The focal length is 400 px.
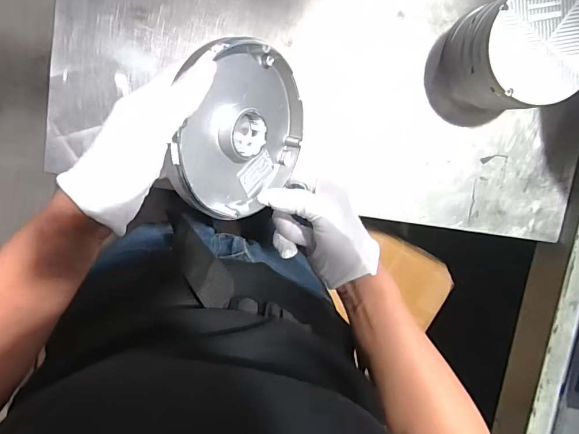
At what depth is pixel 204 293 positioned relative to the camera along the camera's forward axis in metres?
0.338

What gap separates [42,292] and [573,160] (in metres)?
0.759

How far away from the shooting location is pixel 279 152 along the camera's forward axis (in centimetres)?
37.2

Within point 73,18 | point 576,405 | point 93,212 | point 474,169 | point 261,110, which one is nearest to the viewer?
point 93,212

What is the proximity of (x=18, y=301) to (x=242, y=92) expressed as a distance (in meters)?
0.216

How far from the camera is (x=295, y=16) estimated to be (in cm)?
56.3

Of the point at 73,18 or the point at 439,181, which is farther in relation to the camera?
the point at 439,181

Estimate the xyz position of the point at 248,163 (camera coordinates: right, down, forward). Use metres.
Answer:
(-0.036, -0.047, 0.343)

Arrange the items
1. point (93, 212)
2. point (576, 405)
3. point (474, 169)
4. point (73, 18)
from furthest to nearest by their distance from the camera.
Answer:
1. point (576, 405)
2. point (474, 169)
3. point (73, 18)
4. point (93, 212)

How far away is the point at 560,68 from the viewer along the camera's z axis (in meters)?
0.500

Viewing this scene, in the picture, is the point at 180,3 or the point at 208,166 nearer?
the point at 208,166

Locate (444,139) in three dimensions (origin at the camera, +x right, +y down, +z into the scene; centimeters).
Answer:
(24.8, -12.6, 64.5)

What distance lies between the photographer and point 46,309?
0.884 ft

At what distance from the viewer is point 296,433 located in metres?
0.210

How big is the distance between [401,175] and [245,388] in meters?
0.543

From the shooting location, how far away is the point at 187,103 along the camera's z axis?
251 millimetres

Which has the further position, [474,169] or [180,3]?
[474,169]

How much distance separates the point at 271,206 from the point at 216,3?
0.363 metres

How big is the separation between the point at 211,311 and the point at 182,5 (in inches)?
17.20

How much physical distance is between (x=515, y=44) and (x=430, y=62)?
5.77 inches

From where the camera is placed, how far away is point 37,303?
261mm

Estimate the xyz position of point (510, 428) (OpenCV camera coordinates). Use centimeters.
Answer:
(39.9, 38.2, 75.3)

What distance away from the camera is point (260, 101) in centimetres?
33.5
